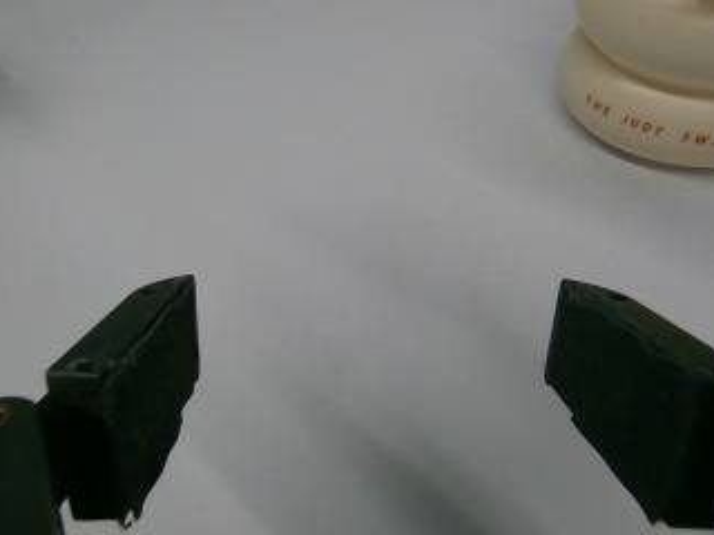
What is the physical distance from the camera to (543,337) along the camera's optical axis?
0.158 m

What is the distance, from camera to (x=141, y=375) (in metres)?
0.071

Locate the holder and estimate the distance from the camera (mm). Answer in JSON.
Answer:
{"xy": [686, 101], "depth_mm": 172}

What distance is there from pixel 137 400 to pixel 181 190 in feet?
0.574

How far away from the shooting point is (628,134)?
0.189m

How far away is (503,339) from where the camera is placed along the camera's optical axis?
15.9 cm

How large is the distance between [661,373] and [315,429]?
0.101 metres

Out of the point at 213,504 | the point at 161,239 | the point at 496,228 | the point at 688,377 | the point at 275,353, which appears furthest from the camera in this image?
the point at 161,239

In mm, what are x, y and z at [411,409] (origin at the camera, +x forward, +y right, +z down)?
(149, 16, 43)

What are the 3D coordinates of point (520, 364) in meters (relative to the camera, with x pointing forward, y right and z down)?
(0.153, 0.050, 0.030)

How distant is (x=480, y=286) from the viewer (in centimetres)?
17.2

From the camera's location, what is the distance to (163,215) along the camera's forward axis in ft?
0.715

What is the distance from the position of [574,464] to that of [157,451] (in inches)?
4.34

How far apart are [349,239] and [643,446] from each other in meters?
0.132

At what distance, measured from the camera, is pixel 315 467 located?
0.466ft

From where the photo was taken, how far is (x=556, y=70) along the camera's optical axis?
0.243 metres

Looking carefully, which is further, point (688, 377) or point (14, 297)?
point (14, 297)
